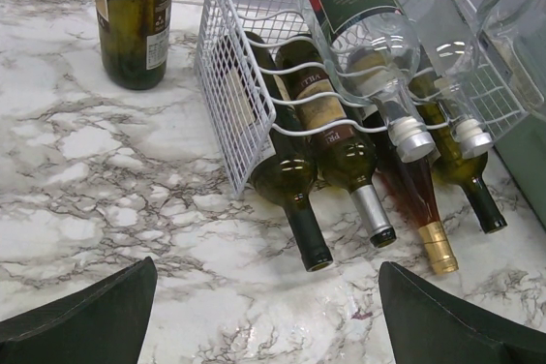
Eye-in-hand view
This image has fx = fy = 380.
Q1. Name the side of the gold cap at (442, 260) where the black-necked bottle at (133, 12) isn't, left or right.
A1. right

Q2. If a flashlight at the black-necked bottle at (133, 12) were aimed straight at the gold cap at (442, 260), which way across the photo would its beam point, right or left?
A2. right

